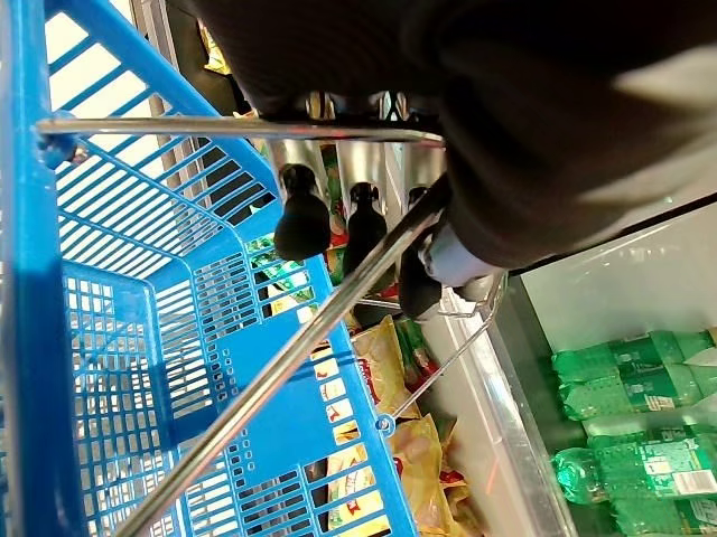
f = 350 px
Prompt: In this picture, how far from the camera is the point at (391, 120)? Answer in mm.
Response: 91

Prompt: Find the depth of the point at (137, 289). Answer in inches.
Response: 13.3

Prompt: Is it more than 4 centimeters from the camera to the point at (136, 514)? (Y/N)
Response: Y

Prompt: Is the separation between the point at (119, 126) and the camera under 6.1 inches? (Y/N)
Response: Y

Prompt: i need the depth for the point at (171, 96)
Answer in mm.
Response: 195

